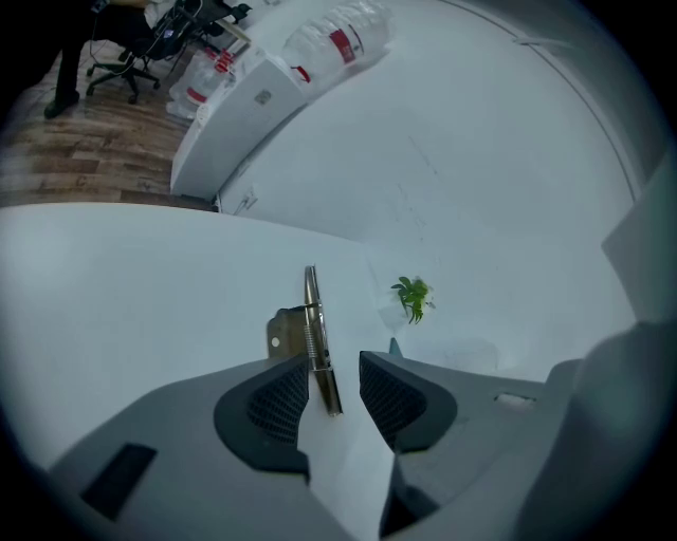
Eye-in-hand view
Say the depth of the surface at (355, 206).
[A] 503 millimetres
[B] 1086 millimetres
[A]
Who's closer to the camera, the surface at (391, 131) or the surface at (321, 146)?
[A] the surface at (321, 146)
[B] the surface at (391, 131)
[B]
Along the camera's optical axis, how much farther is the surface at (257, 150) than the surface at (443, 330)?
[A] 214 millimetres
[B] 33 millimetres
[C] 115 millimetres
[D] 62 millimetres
[A]
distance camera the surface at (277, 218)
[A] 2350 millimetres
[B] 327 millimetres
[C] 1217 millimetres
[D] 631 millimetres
[D]
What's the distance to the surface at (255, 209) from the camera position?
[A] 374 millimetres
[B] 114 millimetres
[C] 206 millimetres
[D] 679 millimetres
[D]
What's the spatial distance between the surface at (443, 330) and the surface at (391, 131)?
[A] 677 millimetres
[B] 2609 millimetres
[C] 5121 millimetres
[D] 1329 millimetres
[A]
